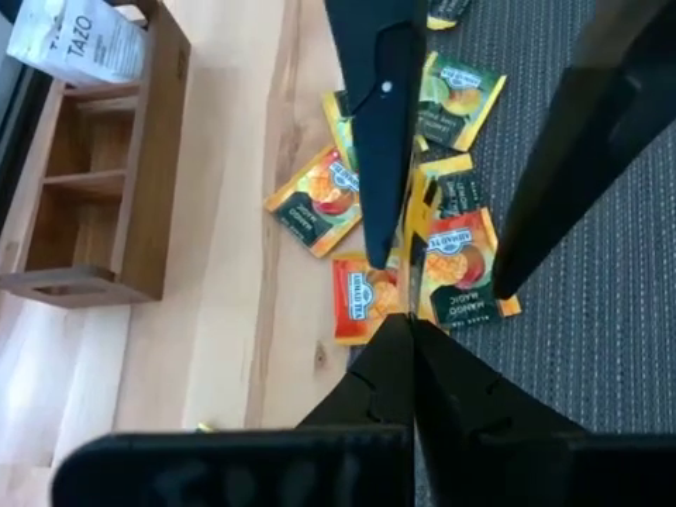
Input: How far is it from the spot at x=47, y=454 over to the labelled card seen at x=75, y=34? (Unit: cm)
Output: 29.9
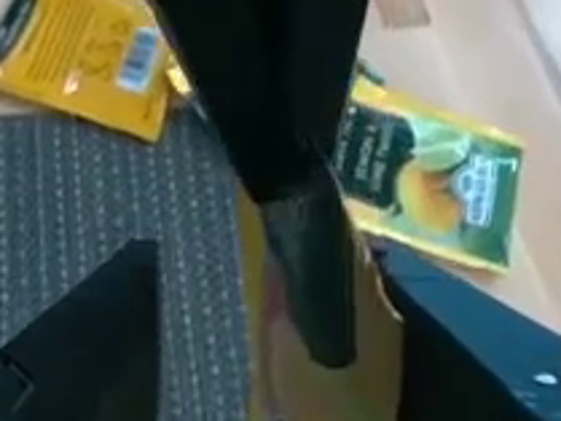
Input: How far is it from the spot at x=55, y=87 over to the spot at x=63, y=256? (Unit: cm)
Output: 7.0
